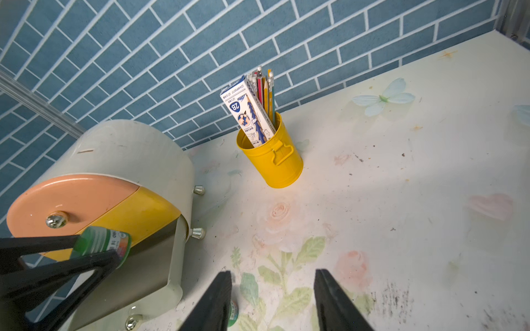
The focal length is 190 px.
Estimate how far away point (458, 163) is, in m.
0.27
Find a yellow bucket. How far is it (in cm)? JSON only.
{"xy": [277, 160], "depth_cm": 34.0}
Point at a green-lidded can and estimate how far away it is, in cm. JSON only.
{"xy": [98, 239], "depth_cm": 15.4}
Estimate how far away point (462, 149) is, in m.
0.28
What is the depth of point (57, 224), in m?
0.27
